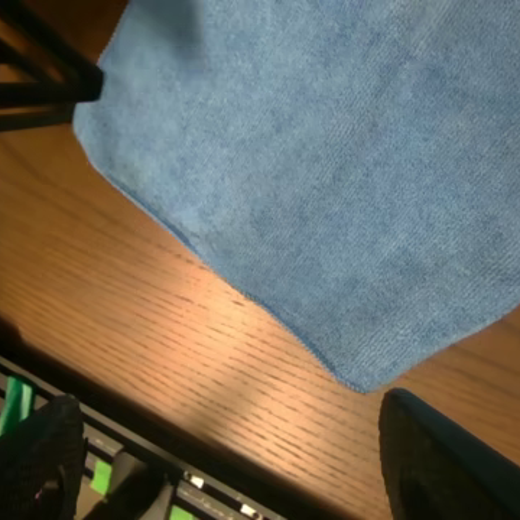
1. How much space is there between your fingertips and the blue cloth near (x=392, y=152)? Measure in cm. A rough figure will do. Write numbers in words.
Nineteen centimetres.
